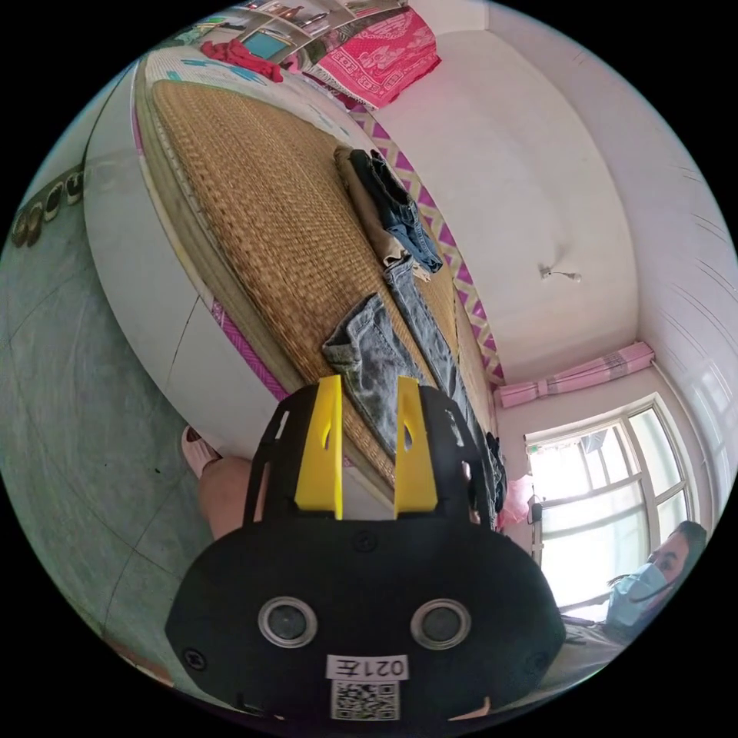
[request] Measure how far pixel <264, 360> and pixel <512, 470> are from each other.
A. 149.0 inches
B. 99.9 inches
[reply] A.
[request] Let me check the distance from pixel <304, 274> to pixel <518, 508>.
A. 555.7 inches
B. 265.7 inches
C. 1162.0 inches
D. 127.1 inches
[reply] D.
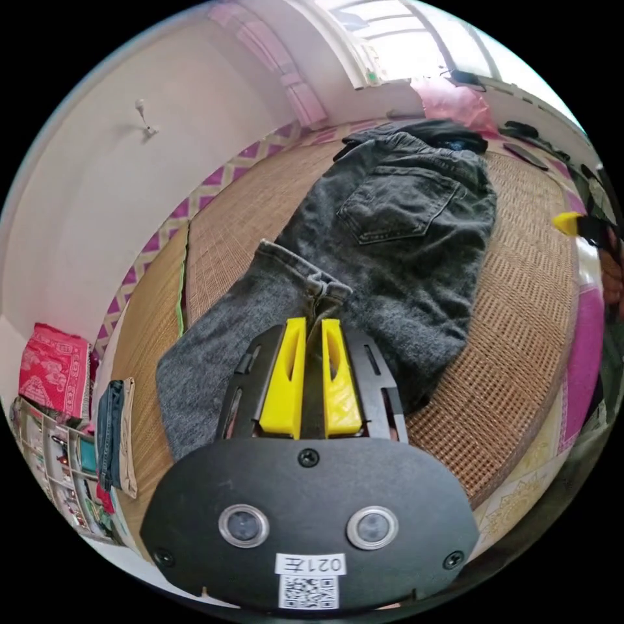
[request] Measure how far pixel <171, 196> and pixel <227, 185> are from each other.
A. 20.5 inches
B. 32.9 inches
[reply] B.
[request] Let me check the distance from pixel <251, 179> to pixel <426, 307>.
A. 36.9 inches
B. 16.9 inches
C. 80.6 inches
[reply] C.
